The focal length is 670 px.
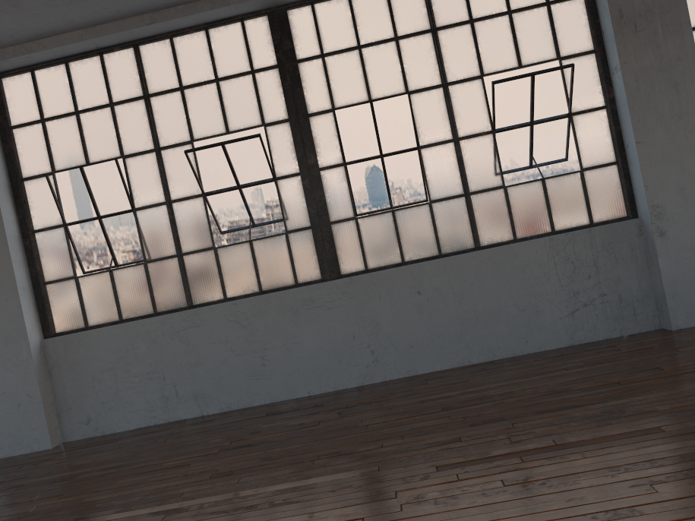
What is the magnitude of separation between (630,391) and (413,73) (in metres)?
3.03

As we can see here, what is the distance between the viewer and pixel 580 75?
5429mm

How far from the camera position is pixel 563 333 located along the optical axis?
5378mm

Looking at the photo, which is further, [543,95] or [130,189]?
[130,189]

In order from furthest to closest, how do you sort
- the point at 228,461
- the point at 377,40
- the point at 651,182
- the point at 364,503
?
1. the point at 377,40
2. the point at 651,182
3. the point at 228,461
4. the point at 364,503

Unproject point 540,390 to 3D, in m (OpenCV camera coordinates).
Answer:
(1.18, 0.80, 4.14)

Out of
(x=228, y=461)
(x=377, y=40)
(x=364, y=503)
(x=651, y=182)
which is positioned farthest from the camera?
(x=377, y=40)

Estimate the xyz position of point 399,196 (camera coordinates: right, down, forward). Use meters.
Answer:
(0.44, -0.53, 5.64)

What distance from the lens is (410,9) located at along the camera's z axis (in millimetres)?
5496

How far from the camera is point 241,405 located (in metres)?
5.53

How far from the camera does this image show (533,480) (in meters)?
2.70

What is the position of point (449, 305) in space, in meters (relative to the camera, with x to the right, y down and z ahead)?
(0.82, 0.36, 5.43)

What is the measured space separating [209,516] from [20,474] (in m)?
2.40

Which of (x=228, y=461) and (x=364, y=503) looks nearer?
(x=364, y=503)

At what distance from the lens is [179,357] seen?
555cm

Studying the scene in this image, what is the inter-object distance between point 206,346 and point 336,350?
1079 mm

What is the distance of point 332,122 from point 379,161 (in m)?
0.50

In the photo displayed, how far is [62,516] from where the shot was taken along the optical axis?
3.49m

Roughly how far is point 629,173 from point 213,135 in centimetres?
336

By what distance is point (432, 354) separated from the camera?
17.8ft

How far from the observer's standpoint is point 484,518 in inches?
95.8

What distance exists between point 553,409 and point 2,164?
15.6ft

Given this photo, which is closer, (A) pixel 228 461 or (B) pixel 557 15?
(A) pixel 228 461
